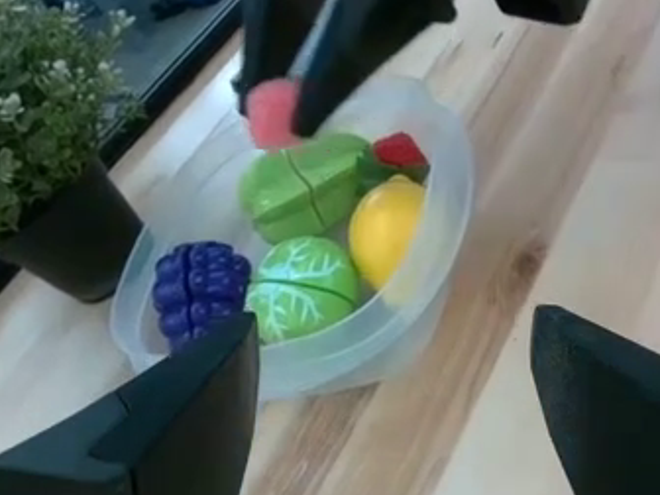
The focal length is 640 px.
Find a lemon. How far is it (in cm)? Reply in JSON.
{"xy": [385, 217], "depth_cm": 27.2}
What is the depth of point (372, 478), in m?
0.247
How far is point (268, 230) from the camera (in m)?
0.330
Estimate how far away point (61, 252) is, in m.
0.375
